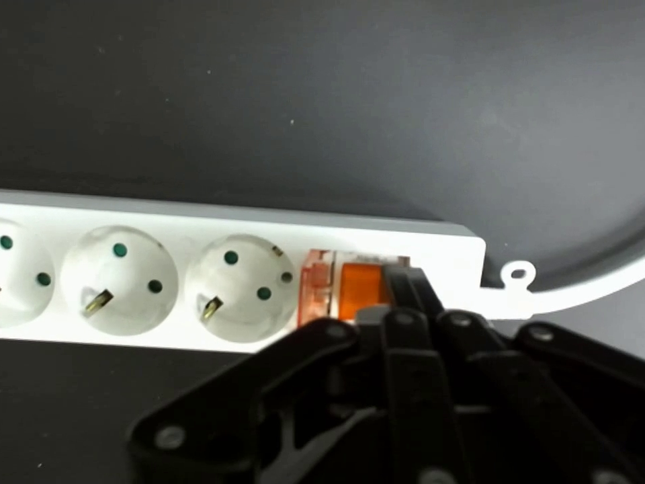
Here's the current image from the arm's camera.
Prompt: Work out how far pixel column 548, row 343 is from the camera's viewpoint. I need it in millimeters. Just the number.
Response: 117

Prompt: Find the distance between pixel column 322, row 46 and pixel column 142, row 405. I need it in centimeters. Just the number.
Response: 17.6

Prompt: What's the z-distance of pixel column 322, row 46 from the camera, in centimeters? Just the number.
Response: 19.9

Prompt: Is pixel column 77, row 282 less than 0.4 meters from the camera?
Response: yep

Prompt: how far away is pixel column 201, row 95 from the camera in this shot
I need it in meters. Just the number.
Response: 0.201

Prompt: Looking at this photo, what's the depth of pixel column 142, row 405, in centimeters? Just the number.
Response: 22.4

